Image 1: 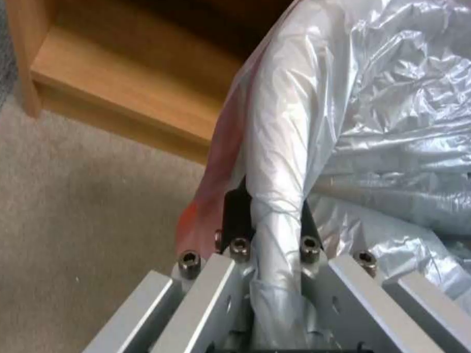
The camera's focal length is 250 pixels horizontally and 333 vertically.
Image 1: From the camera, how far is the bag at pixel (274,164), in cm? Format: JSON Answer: {"answer_cm": 10.6}
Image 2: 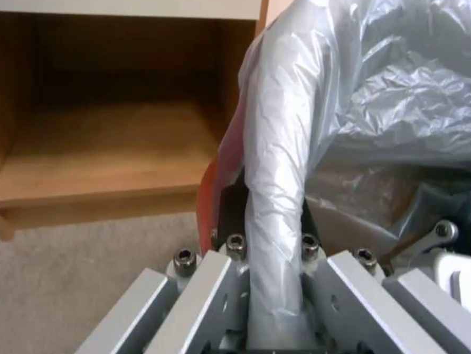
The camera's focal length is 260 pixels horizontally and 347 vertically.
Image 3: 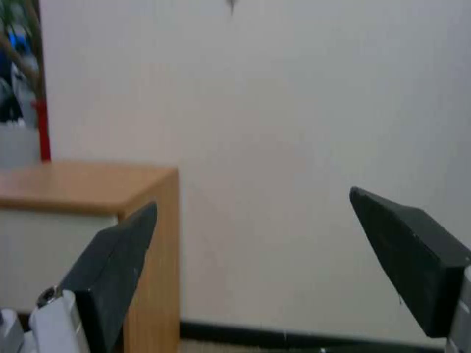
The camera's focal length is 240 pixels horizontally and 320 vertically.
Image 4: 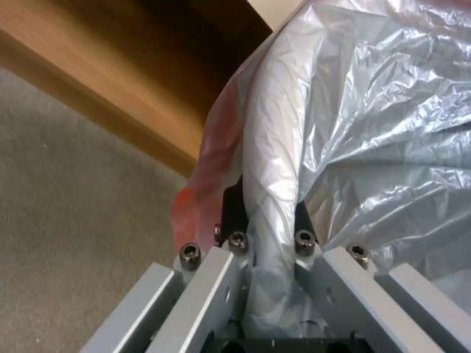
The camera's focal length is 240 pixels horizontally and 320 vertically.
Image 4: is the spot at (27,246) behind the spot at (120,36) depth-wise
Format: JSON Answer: {"answer": false}
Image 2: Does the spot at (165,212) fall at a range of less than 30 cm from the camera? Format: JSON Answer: {"answer": false}
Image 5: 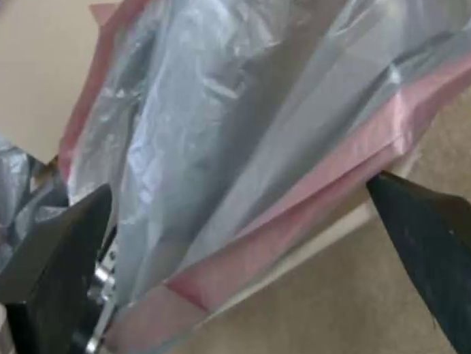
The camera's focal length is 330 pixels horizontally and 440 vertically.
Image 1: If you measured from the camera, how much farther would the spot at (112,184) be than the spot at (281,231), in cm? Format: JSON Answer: {"answer_cm": 28.4}
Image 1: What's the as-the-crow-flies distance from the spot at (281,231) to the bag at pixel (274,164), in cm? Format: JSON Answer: {"answer_cm": 2.1}
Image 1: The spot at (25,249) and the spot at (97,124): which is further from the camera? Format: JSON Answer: {"answer": "spot at (97,124)"}
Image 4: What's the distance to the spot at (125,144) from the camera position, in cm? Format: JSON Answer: {"answer_cm": 40.7}
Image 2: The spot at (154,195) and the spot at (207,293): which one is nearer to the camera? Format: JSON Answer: {"answer": "spot at (207,293)"}
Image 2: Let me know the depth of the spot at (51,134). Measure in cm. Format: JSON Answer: {"answer_cm": 46.3}
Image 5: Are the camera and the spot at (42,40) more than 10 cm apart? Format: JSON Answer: {"answer": true}
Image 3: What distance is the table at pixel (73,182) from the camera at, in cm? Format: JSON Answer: {"answer_cm": 46.5}
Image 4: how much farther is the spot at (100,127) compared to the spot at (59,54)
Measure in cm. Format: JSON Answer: {"answer_cm": 7.6}
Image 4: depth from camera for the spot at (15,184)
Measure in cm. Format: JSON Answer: {"answer_cm": 29.6}
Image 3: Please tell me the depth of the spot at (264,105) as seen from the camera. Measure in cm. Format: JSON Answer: {"answer_cm": 60.6}
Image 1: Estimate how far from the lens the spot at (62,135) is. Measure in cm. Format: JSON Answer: {"answer_cm": 37.6}
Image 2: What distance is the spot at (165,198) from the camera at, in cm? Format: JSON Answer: {"answer_cm": 45.9}
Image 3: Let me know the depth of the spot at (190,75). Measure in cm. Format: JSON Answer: {"answer_cm": 61.5}
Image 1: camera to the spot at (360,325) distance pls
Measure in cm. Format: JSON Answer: {"answer_cm": 7.4}
